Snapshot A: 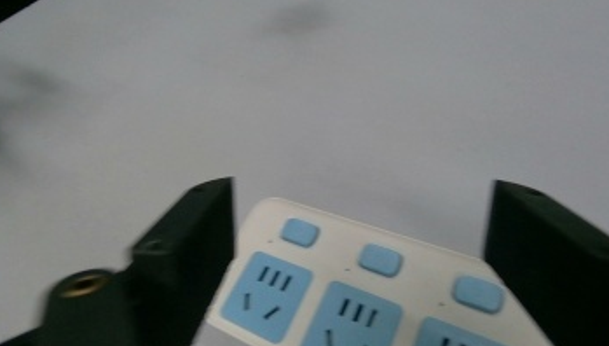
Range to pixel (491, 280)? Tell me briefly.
Pixel (491, 280) sits about 15.0 centimetres away.
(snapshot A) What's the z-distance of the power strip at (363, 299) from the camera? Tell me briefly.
Roughly 16.0 centimetres.
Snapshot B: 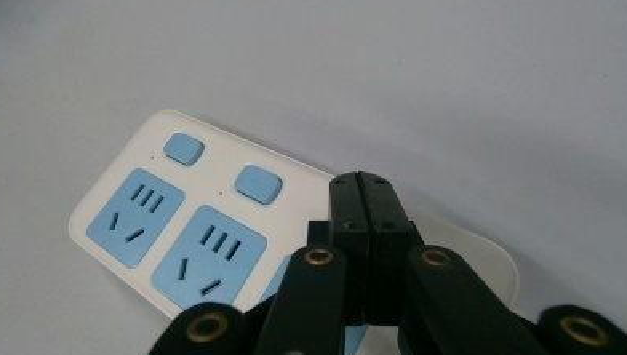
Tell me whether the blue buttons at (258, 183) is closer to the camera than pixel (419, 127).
Yes.
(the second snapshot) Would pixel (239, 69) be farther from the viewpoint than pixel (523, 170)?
Yes.
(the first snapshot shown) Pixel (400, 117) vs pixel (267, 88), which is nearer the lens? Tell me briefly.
Should be pixel (400, 117).
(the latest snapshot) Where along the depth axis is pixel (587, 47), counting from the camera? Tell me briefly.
Close to 15.1 centimetres.
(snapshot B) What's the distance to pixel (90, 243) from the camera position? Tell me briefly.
14.2 centimetres.
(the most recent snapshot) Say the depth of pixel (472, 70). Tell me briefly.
Somewhere near 16.2 centimetres.
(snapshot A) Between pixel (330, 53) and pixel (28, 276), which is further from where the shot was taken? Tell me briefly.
That's pixel (330, 53).
